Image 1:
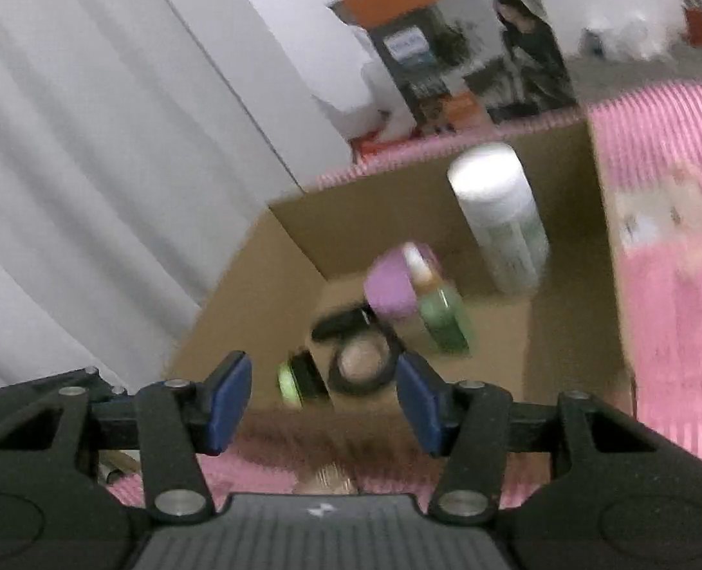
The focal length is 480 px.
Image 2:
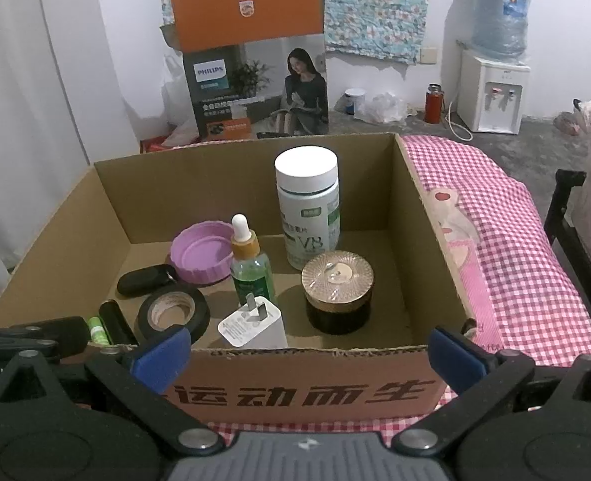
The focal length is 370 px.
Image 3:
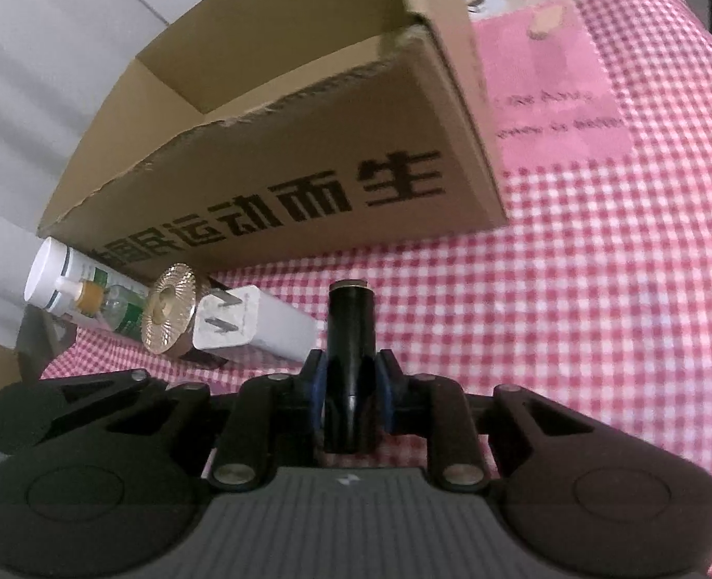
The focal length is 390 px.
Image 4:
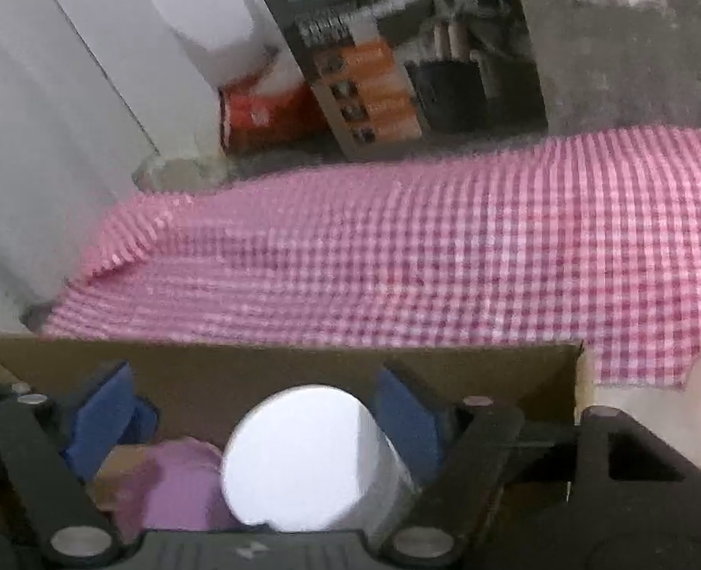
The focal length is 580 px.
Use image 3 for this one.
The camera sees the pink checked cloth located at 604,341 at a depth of 5.3 inches.
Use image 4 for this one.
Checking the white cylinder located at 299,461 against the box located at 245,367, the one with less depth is the white cylinder.
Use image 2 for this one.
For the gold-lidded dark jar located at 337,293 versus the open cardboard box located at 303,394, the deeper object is the gold-lidded dark jar.
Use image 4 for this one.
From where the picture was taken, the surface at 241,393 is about 9.0 inches away.
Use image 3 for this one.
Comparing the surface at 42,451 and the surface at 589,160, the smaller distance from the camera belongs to the surface at 42,451.
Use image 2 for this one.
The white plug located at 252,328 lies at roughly 9.9 inches from the camera.
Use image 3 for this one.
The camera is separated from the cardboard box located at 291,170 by 5.6 inches.
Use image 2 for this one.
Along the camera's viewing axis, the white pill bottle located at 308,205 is 11.9 inches out.
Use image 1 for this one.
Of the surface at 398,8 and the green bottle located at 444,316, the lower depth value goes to the green bottle located at 444,316.
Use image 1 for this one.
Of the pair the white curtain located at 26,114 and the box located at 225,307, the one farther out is the white curtain.
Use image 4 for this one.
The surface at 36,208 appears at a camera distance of 48.8 inches.
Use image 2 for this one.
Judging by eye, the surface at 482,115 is 59.6 inches from the camera.
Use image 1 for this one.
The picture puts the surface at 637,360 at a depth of 11.2 inches.
